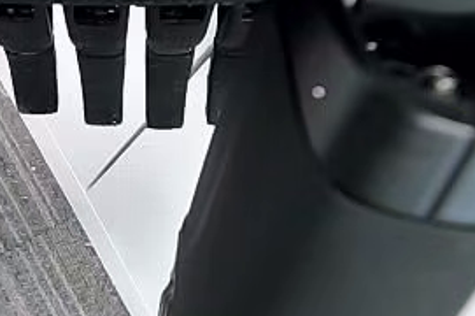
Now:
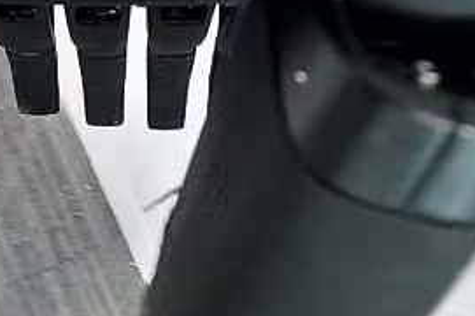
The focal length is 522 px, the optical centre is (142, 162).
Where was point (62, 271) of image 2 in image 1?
[11, 258]
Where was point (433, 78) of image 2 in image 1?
on the gripper
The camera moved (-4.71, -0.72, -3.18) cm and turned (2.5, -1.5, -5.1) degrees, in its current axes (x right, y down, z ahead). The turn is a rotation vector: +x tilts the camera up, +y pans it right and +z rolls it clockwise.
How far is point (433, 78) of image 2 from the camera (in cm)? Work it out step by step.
Match in image 1: it moves with the camera, so can't triangulate
Depth by eye ≈ 4.5 cm
